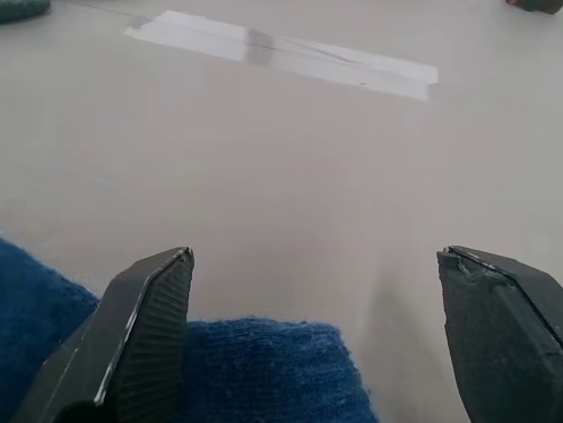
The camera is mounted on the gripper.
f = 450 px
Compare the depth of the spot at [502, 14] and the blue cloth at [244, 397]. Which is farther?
The spot at [502, 14]

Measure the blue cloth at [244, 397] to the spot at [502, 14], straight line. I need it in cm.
46 centimetres

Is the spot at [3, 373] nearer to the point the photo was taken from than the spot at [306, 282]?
Yes

